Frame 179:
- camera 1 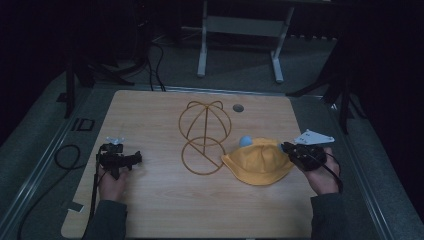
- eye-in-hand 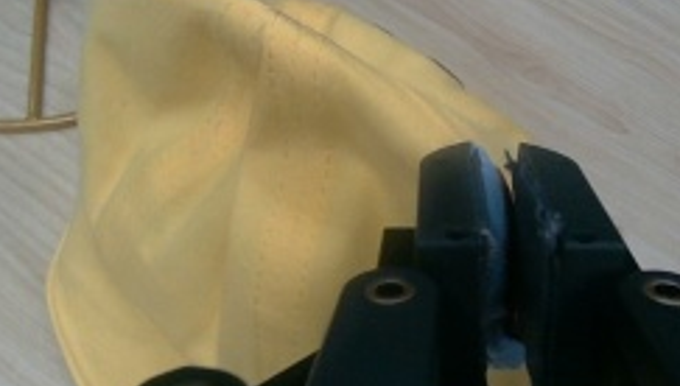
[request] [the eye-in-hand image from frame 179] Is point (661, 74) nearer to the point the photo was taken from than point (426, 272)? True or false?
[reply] false
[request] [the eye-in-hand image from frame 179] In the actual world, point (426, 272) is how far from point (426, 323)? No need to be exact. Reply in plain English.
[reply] The estimated distance from point (426, 323) to point (426, 272) is 13 millimeters.
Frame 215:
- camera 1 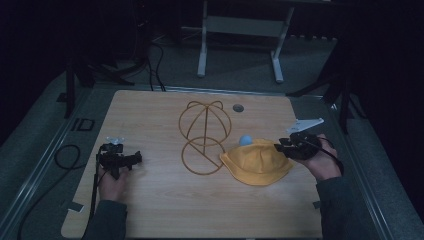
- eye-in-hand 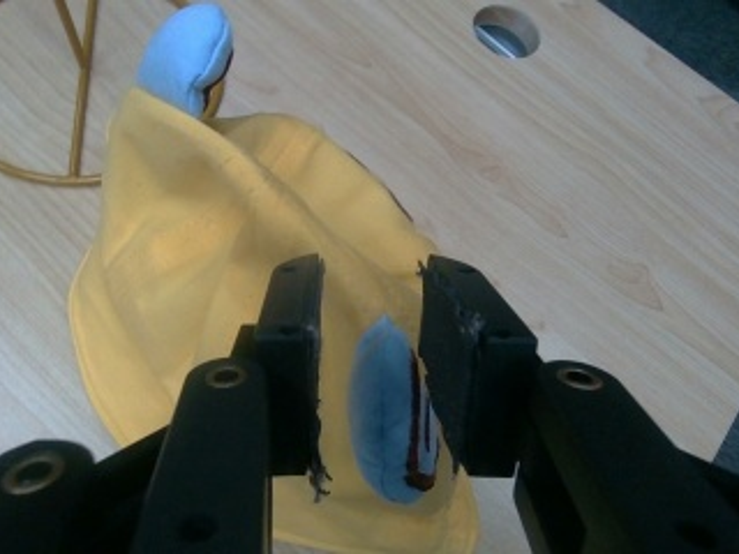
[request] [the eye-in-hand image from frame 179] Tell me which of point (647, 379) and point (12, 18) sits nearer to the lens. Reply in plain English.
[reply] Of point (647, 379) and point (12, 18), nearest the camera position is point (647, 379).
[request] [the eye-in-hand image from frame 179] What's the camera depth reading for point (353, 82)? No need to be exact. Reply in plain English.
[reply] The scene depth at point (353, 82) is 133 millimeters.
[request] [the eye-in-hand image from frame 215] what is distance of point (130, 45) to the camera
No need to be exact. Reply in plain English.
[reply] The distance from the camera to point (130, 45) is 294 millimeters.
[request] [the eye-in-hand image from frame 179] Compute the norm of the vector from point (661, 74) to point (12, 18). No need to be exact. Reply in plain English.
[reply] The direct distance between point (661, 74) and point (12, 18) works out to 341 millimeters.
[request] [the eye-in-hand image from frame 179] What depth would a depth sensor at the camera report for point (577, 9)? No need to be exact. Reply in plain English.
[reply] The camera sees point (577, 9) at a depth of 349 millimeters.
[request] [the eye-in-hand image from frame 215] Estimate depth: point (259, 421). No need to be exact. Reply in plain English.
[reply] The estimated depth of point (259, 421) from the camera is 61 millimeters.
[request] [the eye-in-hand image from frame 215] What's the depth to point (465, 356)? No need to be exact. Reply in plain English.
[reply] By my estimate, point (465, 356) is 79 millimeters from the camera.
